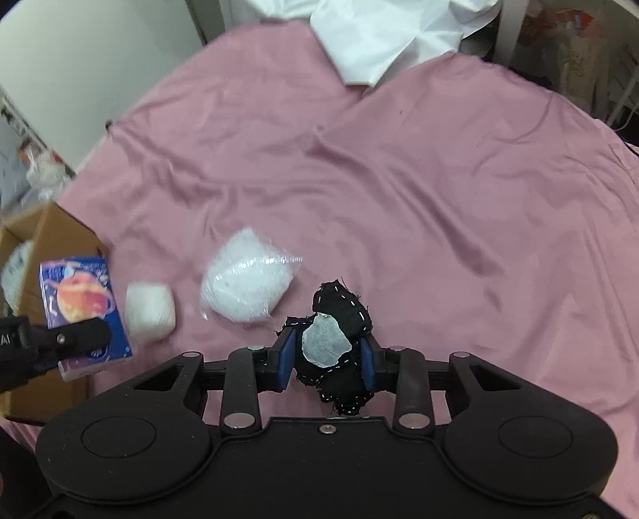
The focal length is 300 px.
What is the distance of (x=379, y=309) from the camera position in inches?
7.34

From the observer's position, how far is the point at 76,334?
10.9 centimetres

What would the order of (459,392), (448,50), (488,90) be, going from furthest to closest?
1. (448,50)
2. (488,90)
3. (459,392)

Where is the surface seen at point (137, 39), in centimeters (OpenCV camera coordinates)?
(-84.6, -99.7, 83.9)

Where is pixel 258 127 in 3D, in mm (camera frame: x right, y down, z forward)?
(-72, -142, 284)

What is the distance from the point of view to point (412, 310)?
0.183 m

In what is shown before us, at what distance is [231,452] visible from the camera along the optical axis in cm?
4.7

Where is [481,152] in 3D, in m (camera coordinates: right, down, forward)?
(0.139, -0.100, 0.231)

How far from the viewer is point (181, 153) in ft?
0.930

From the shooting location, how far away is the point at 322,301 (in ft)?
0.432

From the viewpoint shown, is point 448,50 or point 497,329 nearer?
point 497,329

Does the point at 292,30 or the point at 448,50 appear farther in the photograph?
the point at 292,30

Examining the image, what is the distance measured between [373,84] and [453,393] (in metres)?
0.291

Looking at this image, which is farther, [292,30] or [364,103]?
[292,30]

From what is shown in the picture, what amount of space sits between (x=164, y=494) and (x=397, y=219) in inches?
8.27

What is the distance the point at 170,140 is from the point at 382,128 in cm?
24.4

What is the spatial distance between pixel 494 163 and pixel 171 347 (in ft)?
1.000

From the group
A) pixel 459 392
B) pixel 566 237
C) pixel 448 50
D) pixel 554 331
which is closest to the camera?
pixel 459 392

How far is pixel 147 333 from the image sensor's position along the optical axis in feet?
0.619

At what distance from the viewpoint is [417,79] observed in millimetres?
280

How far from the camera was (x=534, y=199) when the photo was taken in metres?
0.206

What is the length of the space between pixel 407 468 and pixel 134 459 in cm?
5.0

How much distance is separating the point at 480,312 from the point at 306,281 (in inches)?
4.68
